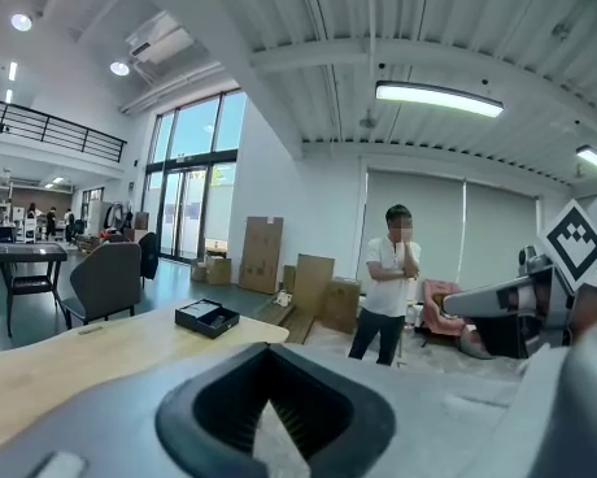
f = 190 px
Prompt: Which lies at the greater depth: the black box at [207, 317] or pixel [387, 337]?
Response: I'd go with pixel [387, 337].

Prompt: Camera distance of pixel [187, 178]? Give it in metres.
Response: Roughly 4.18 metres.

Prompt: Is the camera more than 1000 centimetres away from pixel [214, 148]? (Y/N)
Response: N

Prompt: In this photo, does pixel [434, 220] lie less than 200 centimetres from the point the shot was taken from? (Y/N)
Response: N

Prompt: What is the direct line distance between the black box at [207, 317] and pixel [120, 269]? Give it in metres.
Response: 0.54 metres

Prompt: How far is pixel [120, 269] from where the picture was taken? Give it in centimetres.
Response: Maybe 76 centimetres.

